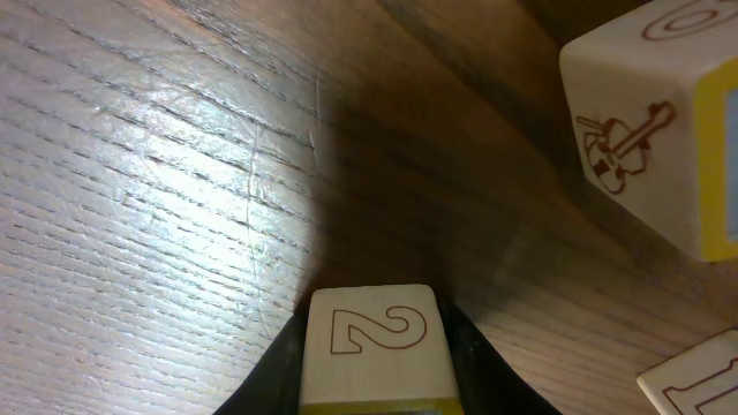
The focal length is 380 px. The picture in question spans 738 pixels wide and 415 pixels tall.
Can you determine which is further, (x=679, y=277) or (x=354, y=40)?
(x=679, y=277)

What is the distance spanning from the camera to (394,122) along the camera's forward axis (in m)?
0.070

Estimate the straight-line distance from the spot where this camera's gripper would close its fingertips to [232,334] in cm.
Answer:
3.4

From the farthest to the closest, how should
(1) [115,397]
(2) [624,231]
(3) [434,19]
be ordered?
(1) [115,397]
(2) [624,231]
(3) [434,19]

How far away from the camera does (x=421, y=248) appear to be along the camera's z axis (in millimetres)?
85

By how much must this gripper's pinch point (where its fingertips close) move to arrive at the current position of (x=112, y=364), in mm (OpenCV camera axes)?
(-68, 8, 4)

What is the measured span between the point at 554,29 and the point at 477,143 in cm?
2.3

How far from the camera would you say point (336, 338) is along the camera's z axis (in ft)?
0.252

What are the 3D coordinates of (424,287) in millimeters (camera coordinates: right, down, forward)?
(14, 19, 89)

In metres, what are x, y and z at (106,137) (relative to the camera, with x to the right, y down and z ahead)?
(-0.048, -0.013, 0.069)

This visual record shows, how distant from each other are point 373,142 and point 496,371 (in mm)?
46

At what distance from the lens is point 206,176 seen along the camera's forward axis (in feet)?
0.243

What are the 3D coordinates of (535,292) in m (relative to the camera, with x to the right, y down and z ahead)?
(0.042, 0.022, 0.093)

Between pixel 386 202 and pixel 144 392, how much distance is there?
0.090 m

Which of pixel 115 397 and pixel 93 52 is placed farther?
pixel 115 397

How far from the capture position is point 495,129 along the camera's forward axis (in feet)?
0.236

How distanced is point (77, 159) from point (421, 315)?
0.076 meters

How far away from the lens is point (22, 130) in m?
0.068

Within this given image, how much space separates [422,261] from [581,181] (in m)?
0.038

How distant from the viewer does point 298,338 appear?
81 millimetres

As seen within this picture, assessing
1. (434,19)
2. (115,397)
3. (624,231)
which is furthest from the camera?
(115,397)

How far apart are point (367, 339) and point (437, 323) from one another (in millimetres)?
15

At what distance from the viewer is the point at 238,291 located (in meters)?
0.088

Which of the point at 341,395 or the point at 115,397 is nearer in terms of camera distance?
the point at 341,395

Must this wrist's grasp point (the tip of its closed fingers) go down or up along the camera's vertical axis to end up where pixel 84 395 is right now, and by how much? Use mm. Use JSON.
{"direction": "down", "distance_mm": 19}

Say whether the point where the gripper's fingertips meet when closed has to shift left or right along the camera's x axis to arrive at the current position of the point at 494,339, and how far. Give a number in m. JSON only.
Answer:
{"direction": "right", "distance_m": 0.035}

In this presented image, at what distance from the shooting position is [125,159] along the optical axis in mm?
72
